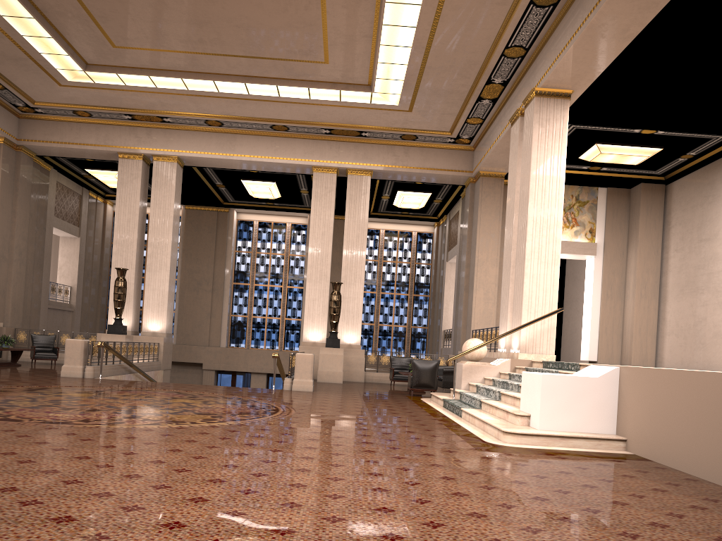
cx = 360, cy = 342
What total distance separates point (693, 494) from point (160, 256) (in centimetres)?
1650

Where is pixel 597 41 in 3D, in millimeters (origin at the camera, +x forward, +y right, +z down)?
(10381, 3953, -5015)

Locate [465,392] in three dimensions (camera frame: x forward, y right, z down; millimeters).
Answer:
(11295, 1904, 928)

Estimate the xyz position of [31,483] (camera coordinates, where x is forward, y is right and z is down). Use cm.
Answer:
(391, -208, 89)

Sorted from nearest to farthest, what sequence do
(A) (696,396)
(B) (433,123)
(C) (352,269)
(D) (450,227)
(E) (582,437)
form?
(A) (696,396) → (E) (582,437) → (B) (433,123) → (C) (352,269) → (D) (450,227)

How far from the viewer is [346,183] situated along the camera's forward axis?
20298 mm

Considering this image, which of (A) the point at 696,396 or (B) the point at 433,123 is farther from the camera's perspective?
(B) the point at 433,123

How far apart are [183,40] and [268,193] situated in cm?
870

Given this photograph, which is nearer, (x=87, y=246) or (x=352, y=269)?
(x=352, y=269)

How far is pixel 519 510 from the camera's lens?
4007 millimetres

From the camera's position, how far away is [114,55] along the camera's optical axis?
1443cm

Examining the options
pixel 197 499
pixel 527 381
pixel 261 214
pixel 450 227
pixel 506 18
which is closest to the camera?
pixel 197 499

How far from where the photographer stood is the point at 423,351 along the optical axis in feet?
85.5

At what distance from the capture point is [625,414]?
7156 millimetres

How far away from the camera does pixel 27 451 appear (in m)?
4.94

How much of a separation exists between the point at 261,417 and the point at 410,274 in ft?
60.9

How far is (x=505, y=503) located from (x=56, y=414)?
547 centimetres

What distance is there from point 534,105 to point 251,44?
20.3 ft

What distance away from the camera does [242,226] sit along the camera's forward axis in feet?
84.9

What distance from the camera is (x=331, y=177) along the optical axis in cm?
1863

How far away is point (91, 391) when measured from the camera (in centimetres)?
1036

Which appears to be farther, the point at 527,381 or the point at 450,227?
the point at 450,227

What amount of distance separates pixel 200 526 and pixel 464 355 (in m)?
9.77
